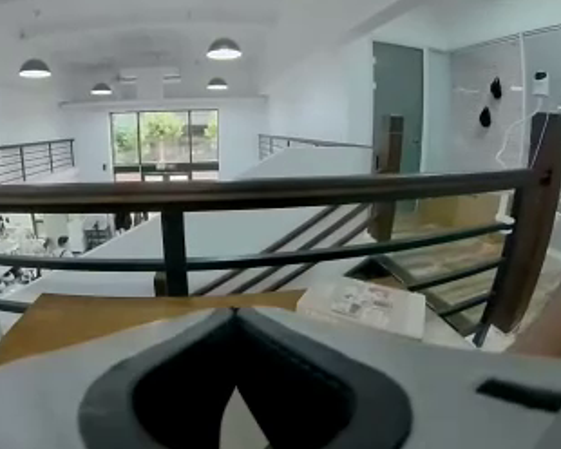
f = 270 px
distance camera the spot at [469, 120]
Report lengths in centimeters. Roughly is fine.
Around 347 cm.
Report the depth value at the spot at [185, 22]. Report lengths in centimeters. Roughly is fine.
The spot at [185, 22] sits about 418 cm away.
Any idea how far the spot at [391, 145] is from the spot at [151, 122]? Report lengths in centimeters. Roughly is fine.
Roughly 526 cm in a straight line.
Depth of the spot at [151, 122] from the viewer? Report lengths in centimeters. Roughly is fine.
The camera is 546 cm from the spot at [151, 122].
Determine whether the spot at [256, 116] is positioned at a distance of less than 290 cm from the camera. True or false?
false
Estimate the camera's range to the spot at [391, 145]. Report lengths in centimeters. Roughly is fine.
It's about 238 cm away.
